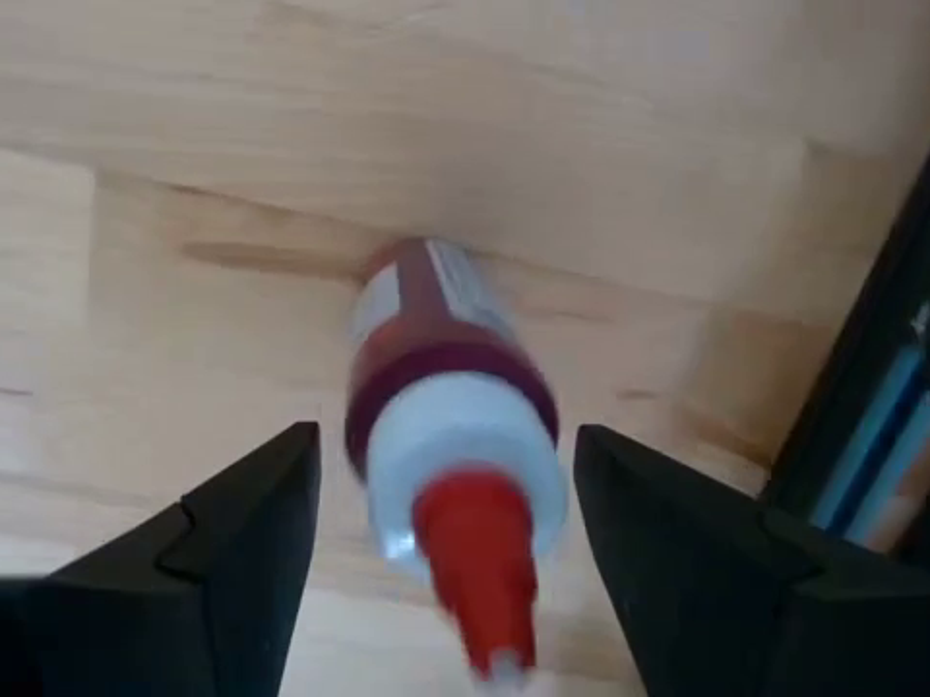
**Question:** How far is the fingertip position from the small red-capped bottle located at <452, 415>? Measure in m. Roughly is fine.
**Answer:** 0.03

